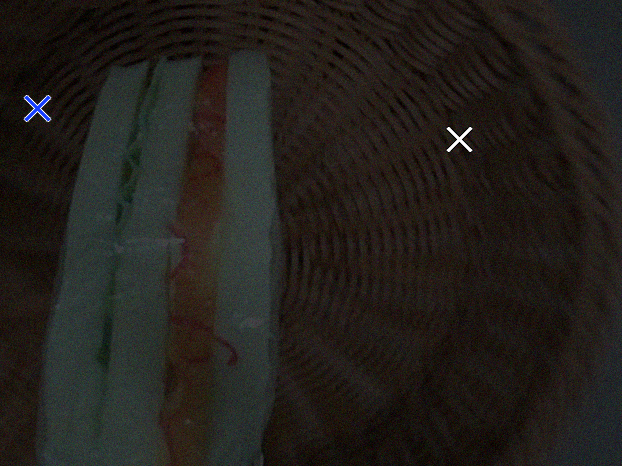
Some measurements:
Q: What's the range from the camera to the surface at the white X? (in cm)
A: 24.3 cm.
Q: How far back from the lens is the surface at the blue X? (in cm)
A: 23.2 cm.
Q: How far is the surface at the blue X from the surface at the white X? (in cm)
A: 17.1 cm.
